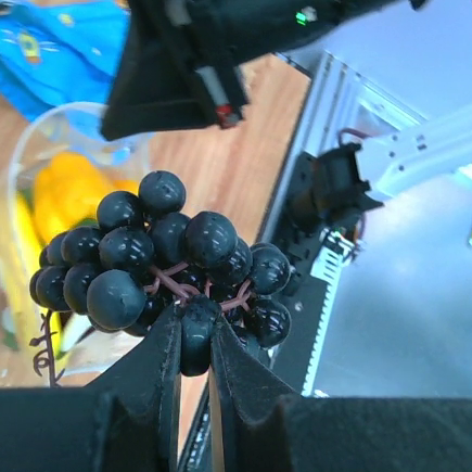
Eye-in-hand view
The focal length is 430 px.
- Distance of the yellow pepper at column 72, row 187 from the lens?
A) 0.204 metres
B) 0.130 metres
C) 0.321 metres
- C
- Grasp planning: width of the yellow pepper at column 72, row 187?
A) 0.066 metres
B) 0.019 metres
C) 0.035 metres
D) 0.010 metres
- A
